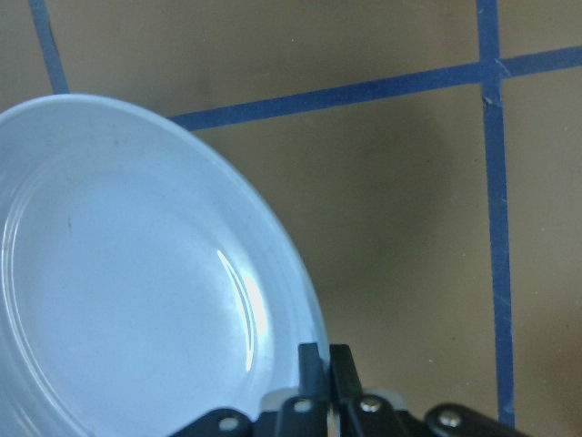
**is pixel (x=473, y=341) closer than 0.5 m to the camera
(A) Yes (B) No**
A

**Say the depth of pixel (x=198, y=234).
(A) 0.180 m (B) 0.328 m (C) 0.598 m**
A

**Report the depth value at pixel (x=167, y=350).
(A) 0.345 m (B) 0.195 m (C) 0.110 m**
B

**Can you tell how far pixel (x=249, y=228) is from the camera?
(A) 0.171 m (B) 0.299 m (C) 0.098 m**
A

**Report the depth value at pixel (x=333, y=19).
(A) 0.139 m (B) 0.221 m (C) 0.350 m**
B

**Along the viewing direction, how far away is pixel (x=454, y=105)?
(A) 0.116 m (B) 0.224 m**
B

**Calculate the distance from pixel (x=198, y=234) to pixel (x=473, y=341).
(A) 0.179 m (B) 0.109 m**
A

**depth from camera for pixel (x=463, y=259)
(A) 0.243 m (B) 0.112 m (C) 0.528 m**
A

